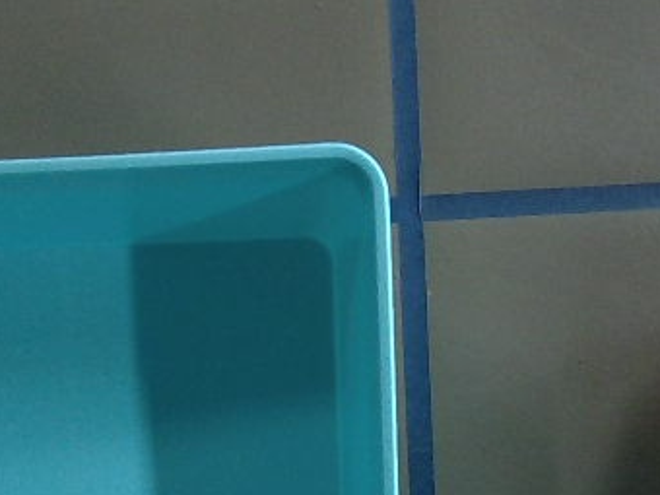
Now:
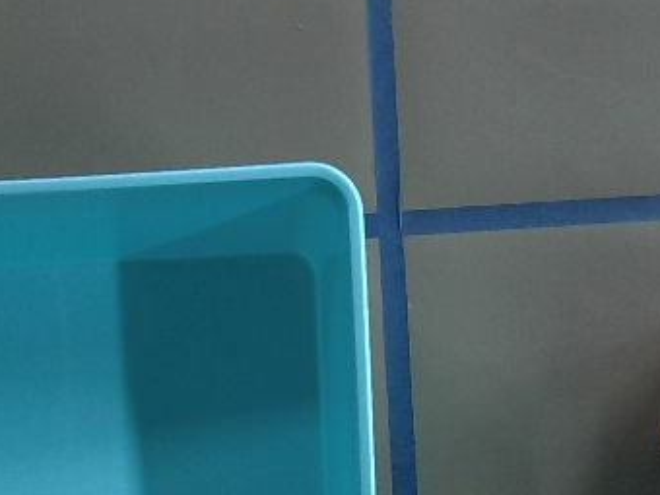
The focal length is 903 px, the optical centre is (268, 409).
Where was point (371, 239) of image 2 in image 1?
[394, 224]
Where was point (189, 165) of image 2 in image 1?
[204, 147]
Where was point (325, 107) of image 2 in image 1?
[344, 88]
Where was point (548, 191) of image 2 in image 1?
[572, 176]
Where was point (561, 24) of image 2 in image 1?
[589, 4]
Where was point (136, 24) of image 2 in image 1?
[151, 0]
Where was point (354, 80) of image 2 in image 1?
[374, 60]
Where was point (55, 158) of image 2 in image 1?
[67, 137]
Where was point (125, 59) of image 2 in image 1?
[139, 36]
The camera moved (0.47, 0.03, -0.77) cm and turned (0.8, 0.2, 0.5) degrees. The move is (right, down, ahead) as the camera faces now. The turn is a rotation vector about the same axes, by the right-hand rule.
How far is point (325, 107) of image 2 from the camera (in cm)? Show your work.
Match in image 1: (344, 88)
Lens distortion: small
Corrected for the turn = (344, 88) rotated by (-0.8, -0.2, -0.5) degrees = (338, 102)
Disparity in x = 338 − 325 = 13 px
Pixels from centre = 338 − 268 = 70 px
Depth = (focal length × move right − pixels from centre × move ahead) / disparity = (903 × 0.47 − 70 × (-0.77)) / 13 = (424.41 − (-53.9)) / 13 = 478.31 / 13 = 36.8 cm
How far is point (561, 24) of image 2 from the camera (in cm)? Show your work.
Match in image 1: (589, 4)
Lens distortion: small
Corrected for the turn = (589, 4) rotated by (-0.8, -0.2, -0.5) degrees = (580, 17)
Disparity in x = 580 − 561 = 19 px
Pixels from centre = 580 − 268 = 312 px
Depth = (focal length × move right − pixels from centre × move ahead) / disparity = (903 × 0.47 − 312 × (-0.77)) / 19 = (424.41 − (-240.24)) / 19 = 664.65 / 19 = 35.0 cm
